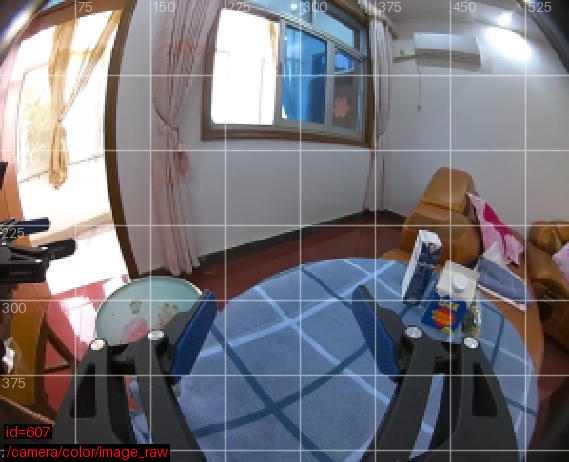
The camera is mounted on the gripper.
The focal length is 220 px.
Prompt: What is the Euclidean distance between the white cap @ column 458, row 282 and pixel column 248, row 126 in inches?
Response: 55.3

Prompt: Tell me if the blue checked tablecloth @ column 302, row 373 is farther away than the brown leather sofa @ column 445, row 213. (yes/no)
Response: no

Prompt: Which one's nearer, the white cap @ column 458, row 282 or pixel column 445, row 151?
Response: white cap @ column 458, row 282

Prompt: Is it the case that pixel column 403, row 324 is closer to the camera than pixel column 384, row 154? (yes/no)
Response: yes

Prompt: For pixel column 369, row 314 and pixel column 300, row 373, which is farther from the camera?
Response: pixel column 300, row 373

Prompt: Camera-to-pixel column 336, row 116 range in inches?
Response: 73.4

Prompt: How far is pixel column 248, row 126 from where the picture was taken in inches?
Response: 51.8

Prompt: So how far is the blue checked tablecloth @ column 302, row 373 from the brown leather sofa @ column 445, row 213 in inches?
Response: 45.1

